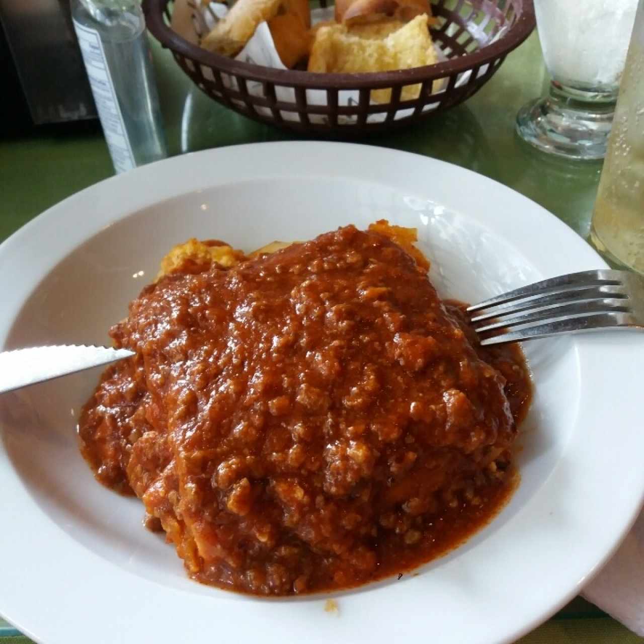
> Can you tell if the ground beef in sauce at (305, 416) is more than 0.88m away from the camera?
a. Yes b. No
b
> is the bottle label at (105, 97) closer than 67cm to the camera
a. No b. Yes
b
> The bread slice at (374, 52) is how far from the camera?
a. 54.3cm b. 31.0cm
a
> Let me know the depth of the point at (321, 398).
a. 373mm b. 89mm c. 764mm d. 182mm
a
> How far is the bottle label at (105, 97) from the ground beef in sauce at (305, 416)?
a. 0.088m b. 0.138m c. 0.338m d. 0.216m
d
